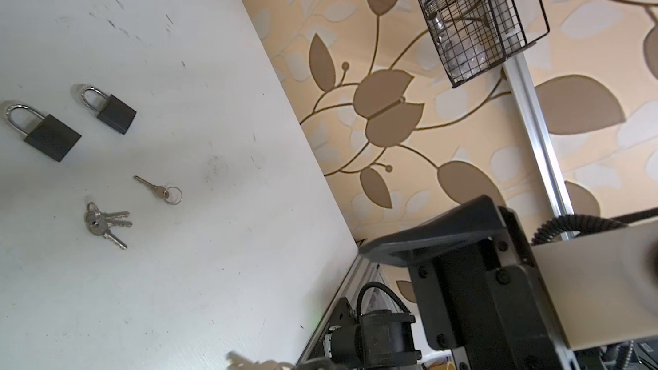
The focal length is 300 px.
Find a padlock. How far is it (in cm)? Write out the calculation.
Location: (53, 138)
Endpoints: (29, 144), (48, 115)
Size in the image = √((48 - 29)² + (144 - 115)²) = 35 px
Actual size ≈ 3.0 cm
Distance from the camera = focal length × actual size / size in the image = 300 × 3.0 / 35 = 25.7 cm
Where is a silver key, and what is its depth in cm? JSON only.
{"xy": [98, 221], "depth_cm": 28.6}
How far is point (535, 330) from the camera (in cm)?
14.4
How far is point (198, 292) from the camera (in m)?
0.351
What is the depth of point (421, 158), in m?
0.657
